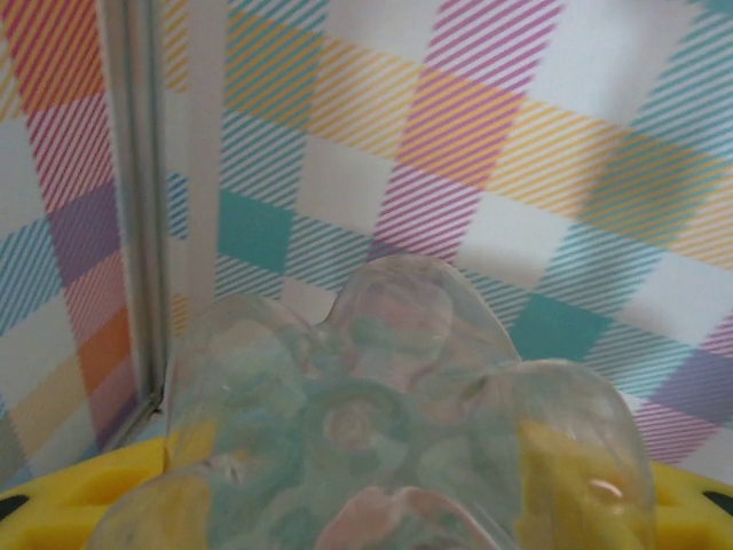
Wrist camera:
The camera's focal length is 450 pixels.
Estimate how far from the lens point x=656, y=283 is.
Roughly 16.8 in
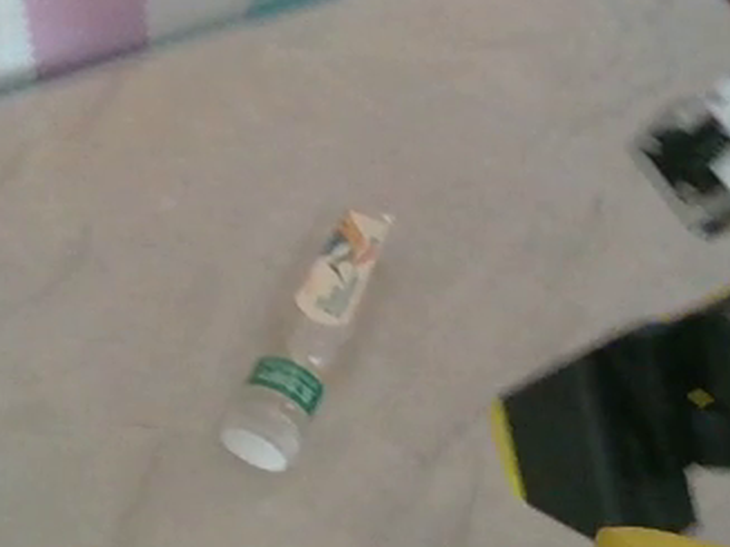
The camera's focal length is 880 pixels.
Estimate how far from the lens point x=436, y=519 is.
Roughly 19.2 in
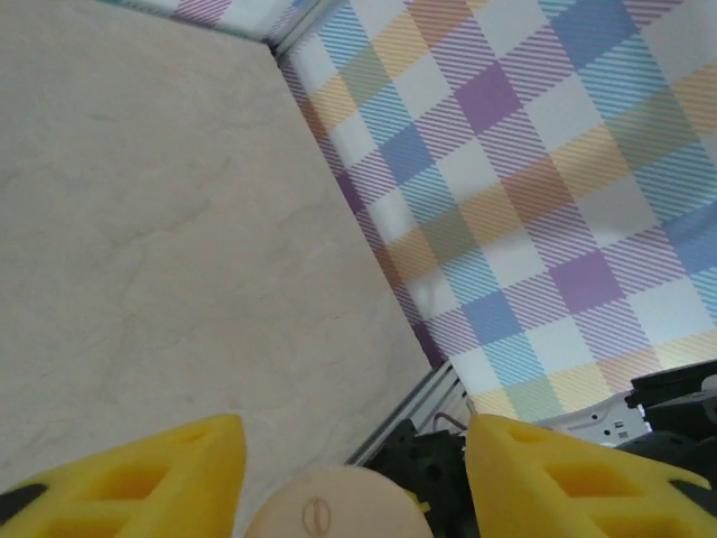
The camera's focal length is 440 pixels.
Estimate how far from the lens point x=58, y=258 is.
Roughly 16.6 in
